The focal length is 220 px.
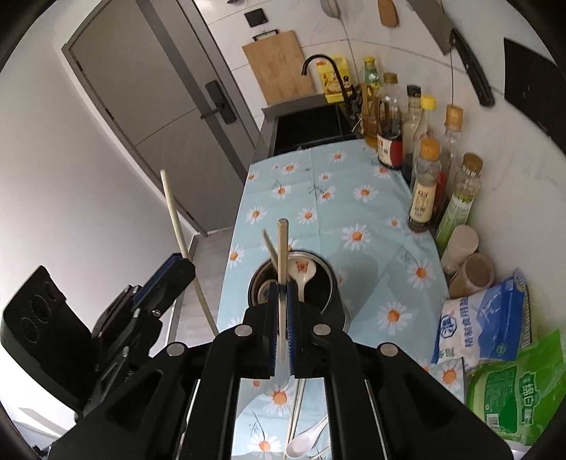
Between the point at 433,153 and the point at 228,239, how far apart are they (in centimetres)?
174.3

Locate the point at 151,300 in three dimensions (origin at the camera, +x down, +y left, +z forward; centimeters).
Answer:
(4.1, 8.2, 11.6)

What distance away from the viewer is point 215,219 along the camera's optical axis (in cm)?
181.8

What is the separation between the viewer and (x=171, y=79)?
85.5 centimetres

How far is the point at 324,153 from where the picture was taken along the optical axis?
2.141 feet

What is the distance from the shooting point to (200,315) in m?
1.490

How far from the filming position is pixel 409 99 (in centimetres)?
32.2

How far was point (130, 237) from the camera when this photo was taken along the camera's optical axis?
1.248 metres

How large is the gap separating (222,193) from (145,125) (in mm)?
766

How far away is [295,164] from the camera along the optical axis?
2.182ft

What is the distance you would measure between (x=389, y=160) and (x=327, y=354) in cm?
56.1

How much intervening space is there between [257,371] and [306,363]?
1.7 cm

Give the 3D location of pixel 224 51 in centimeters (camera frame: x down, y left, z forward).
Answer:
(-89.2, 27.5, 75.0)

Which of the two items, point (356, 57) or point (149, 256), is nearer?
point (356, 57)

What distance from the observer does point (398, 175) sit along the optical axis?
49.7cm

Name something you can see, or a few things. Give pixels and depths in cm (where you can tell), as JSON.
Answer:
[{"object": "dark utensil holder", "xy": [327, 283]}, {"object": "daisy-print counter", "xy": [336, 198], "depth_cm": 52.1}]

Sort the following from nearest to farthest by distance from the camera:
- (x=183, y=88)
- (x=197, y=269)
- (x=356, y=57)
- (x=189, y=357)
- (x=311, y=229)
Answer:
(x=189, y=357) → (x=311, y=229) → (x=356, y=57) → (x=183, y=88) → (x=197, y=269)

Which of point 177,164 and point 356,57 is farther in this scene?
point 177,164
